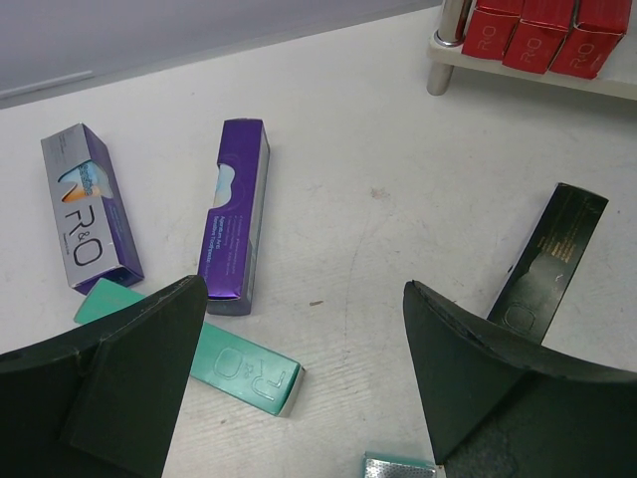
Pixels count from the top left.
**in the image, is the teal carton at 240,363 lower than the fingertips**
yes

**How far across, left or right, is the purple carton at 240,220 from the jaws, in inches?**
2.5 inches to the left

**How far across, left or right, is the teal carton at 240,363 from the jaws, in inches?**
2.0 inches to the left

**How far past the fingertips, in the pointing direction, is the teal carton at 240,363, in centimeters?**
3.1 centimeters

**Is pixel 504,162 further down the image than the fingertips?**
no

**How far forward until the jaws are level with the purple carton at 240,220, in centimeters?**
14.8 centimeters

